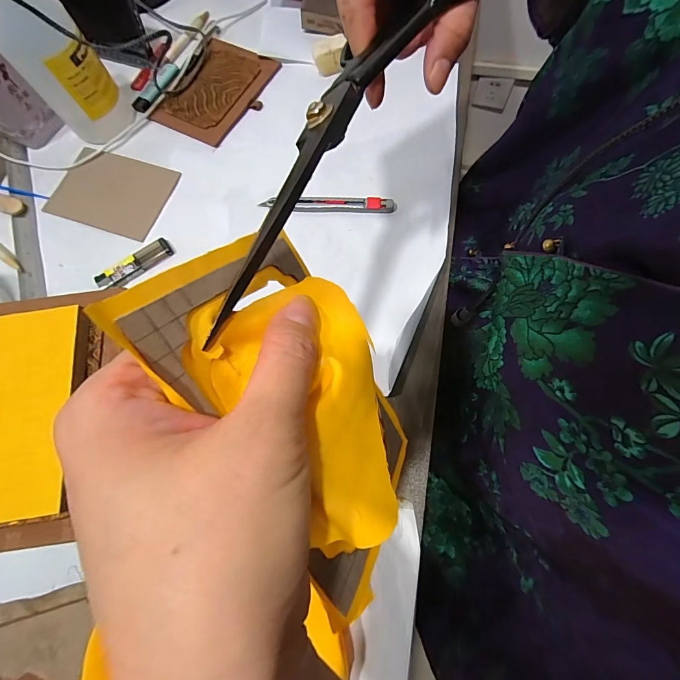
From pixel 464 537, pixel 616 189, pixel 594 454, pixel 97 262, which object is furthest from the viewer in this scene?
pixel 97 262

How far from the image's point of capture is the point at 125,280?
0.405m

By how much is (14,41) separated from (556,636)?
67.6 centimetres

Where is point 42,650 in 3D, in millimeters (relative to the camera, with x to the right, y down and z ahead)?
(-239, 250, 323)

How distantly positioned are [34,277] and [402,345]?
1.351 ft

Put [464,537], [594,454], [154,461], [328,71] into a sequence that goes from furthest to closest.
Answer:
[328,71] > [464,537] > [594,454] > [154,461]

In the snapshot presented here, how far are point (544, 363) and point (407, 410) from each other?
14.9cm

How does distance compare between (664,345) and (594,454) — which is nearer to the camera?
(664,345)

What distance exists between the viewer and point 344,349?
14.6cm

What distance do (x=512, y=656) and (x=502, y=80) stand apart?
1143 mm

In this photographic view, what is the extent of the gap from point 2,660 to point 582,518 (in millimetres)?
450

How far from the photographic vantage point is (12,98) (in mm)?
428

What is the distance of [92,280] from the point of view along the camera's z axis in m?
0.409

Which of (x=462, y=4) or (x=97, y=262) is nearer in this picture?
(x=462, y=4)

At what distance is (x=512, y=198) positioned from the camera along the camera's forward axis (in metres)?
0.371

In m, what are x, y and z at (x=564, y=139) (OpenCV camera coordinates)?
(0.197, -0.177, 0.303)

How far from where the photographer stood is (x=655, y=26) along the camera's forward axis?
22.3 cm

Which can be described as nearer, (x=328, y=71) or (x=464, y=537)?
(x=464, y=537)

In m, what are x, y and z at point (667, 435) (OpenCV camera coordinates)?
(0.149, 0.043, 0.160)

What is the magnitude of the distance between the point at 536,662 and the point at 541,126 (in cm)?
40.8

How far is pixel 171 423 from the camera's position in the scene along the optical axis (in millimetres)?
111

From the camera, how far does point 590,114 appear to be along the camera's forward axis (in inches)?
10.98

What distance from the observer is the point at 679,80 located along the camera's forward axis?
7.86 inches
